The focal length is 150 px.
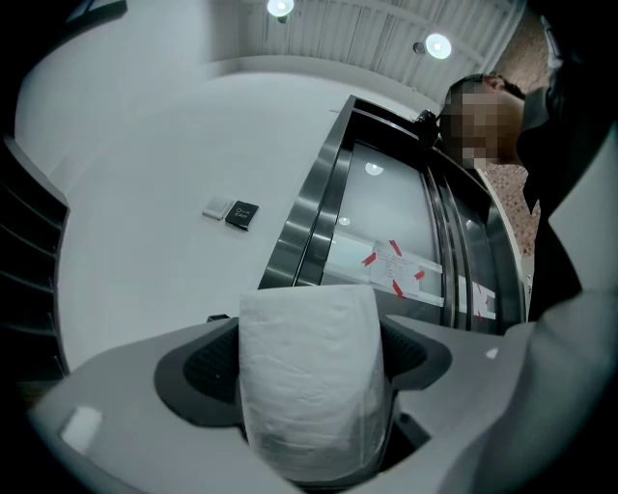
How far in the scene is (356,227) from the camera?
2.353 ft

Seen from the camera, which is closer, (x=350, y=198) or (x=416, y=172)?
(x=350, y=198)

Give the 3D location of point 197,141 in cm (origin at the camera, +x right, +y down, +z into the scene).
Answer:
(-61.5, -58.5, 58.4)

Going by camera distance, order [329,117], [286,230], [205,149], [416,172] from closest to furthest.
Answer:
1. [286,230]
2. [205,149]
3. [329,117]
4. [416,172]

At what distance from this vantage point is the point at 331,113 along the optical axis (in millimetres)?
882

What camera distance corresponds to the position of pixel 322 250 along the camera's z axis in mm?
630

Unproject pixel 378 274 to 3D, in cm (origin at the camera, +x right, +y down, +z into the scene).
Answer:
(32.1, 13.0, 63.2)

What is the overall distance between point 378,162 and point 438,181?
0.723 m

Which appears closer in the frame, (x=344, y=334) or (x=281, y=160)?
(x=344, y=334)

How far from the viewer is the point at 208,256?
0.388m

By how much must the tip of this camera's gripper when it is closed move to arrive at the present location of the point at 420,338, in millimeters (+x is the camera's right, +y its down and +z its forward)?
(46, -9, -56)

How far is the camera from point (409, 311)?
580 mm

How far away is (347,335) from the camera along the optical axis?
0.074 m

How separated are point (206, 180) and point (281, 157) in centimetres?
33.3

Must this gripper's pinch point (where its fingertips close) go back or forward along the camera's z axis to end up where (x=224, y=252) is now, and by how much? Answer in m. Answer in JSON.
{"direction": "forward", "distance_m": 0.290}

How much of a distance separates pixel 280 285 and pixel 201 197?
44.8 cm

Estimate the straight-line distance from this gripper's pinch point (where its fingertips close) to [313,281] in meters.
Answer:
0.473

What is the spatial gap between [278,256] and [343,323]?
31.4 cm

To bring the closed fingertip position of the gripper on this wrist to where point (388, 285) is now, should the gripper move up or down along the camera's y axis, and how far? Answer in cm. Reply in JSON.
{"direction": "down", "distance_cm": 12.7}

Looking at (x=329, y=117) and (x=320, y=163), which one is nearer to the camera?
(x=320, y=163)

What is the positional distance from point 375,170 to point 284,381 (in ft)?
3.904

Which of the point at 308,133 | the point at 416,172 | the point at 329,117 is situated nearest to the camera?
the point at 308,133

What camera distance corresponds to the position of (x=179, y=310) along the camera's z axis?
31.6 cm

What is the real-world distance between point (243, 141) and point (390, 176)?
39.30 inches

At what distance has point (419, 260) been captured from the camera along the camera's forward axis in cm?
69.2

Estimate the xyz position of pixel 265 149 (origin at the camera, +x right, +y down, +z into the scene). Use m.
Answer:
(-0.205, -0.460, 0.596)

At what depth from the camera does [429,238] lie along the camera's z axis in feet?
2.522
